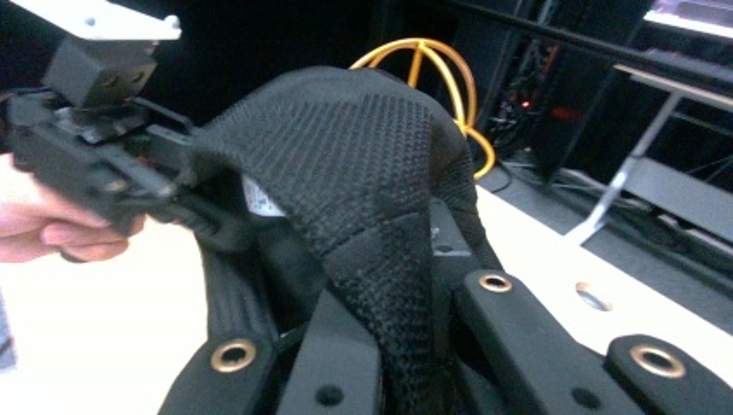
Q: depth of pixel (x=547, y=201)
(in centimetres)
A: 185.6 cm.
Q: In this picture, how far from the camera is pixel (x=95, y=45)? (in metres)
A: 0.188 m.
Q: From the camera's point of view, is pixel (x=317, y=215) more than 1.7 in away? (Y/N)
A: Y.
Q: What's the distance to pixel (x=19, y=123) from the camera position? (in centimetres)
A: 17.2 cm.
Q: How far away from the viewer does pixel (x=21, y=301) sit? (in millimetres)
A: 335 mm.
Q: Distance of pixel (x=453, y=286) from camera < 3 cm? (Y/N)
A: N.
